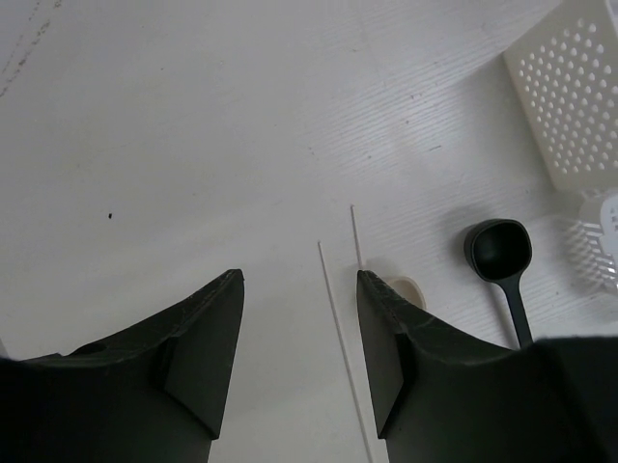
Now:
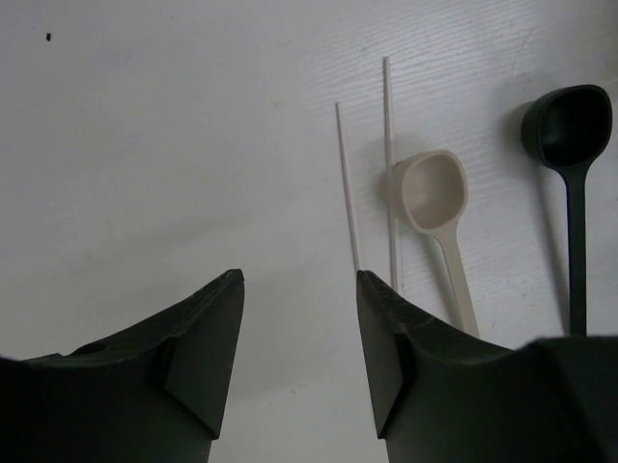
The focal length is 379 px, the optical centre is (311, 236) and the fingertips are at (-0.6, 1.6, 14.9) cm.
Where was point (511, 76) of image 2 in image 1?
[451, 209]
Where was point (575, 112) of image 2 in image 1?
[503, 237]
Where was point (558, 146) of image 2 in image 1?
[493, 262]
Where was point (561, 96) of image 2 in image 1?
[492, 227]
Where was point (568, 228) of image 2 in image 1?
[512, 319]
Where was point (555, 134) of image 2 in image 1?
[491, 253]
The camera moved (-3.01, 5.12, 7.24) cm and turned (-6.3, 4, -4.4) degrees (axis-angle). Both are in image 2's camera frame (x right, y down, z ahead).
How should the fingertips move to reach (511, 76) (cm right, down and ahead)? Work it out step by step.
In image 1: (451, 209)
Lens distortion: small
Corrected for the turn = (451, 209) rotated by (6.3, -4, 4.4) degrees = (426, 178)
Disparity in y = 178 - 76 = 102 px
Pixels from centre = 178 - 236 = -58 px
Depth = (focal length * move down - pixels from centre * move ahead) / disparity = (379 * 5.12 - (-58) * 7.24) / 102 = (1940.48 - (-419.92)) / 102 = 2360.4 / 102 = 23.1 cm
Right of the camera: about 12.3 cm
Down from the camera: about -9.9 cm
Offset = (right, down, depth) - fingertips = (12.3, -9.9, 23.1) - (-0.6, 1.6, 14.9) = (12.9, -11.5, 8.2) cm
If I closed now, would that point be between the fingertips? no
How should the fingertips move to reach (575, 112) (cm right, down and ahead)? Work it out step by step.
In image 1: (503, 237)
Lens distortion: small
Corrected for the turn = (503, 237) rotated by (6.3, -4, 4.4) degrees = (472, 209)
Disparity in x = 472 - 575 = -103 px
Pixels from centre = 472 - 311 = 161 px
Depth = (focal length * move right - pixels from centre * move ahead) / disparity = (379 * (-3.01) - 161 * 7.24) / (-103) = (-1140.79 - 1165.64) / (-103) = -2306.43 / (-103) = 22.4 cm
Right of the camera: about 15.8 cm
Down from the camera: about -7.5 cm
Offset = (right, down, depth) - fingertips = (15.8, -7.5, 22.4) - (-0.6, 1.6, 14.9) = (16.4, -9.1, 7.5) cm
If I closed now, would that point be between the fingertips? no
